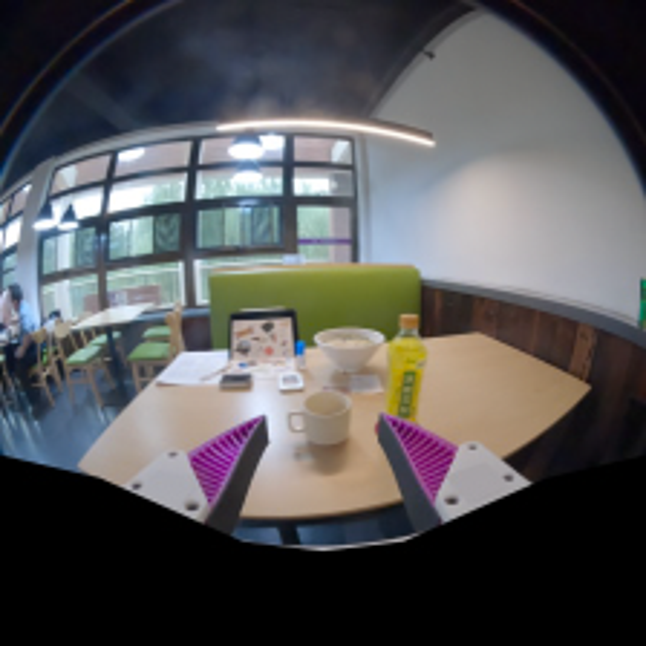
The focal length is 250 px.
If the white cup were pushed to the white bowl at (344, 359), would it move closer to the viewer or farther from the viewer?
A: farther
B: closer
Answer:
A
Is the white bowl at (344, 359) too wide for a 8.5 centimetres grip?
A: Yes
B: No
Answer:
A
